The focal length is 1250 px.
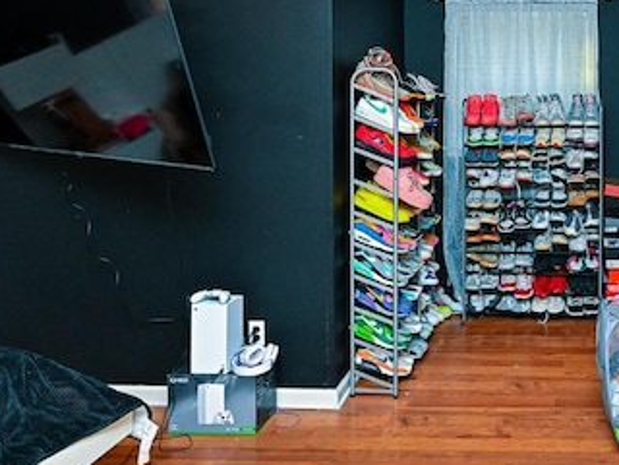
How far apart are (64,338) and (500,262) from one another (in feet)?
10.9

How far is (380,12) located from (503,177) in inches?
59.0

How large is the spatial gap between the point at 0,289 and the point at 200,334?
1101 mm

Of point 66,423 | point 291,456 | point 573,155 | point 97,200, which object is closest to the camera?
point 66,423

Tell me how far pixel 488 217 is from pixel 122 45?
402cm

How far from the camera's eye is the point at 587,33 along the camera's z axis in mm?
8113

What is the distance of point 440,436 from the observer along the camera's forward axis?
5.01 m

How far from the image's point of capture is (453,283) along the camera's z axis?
26.9 feet

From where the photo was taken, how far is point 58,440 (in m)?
3.53

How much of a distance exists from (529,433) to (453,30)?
3868 mm

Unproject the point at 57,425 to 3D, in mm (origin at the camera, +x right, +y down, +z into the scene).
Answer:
(-726, 554, 3601)

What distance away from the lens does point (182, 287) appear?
554 cm

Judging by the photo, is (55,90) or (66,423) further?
(55,90)

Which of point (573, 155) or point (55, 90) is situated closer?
point (55, 90)

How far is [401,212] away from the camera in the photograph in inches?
232

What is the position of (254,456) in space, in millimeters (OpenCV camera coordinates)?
(-209, 850, 4737)

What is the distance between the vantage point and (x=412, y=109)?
6425 mm

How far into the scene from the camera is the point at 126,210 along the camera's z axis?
5.54 m

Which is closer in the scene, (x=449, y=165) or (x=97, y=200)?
(x=97, y=200)

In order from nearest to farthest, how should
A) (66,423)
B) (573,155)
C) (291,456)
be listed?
(66,423)
(291,456)
(573,155)

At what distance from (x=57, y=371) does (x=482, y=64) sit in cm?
508

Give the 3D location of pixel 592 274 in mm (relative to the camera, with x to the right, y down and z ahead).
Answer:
(1826, 268, 7975)

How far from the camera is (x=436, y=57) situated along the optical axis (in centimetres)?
837
